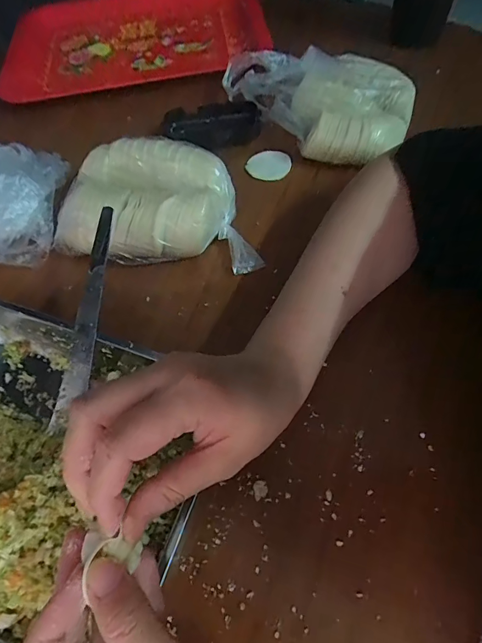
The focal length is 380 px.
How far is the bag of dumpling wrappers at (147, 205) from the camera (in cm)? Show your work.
Opposite edges: (53, 242), (263, 264)
Actual span ≈ 20.5 cm
Apparent span = √((263 − 53)² + (264 − 242)²) = 211 px
Distance from the camera = focal length × actual span ÷ apparent span = 380 × 20.5 ÷ 211 = 36.9 cm
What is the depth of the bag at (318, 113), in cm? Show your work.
Opposite edges: (222, 86), (410, 122)
Actual span ≈ 21.3 cm
Apparent span = √((410 − 222)² + (122 − 86)²) = 191 px
Distance from the camera = focal length × actual span ÷ apparent span = 380 × 21.3 ÷ 191 = 42.4 cm
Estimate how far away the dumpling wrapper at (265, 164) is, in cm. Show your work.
Opposite edges: (245, 165), (291, 165)
Actual span ≈ 5.1 cm
Apparent span = 291 − 245 = 46 px
Distance from the camera = focal length × actual span ÷ apparent span = 380 × 5.1 ÷ 46 = 42.1 cm
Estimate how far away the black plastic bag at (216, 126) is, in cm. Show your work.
Opposite edges: (159, 134), (261, 121)
Actual span ≈ 12.1 cm
Apparent span = √((261 − 159)² + (134 − 121)²) = 103 px
Distance from the camera = focal length × actual span ÷ apparent span = 380 × 12.1 ÷ 103 = 44.6 cm
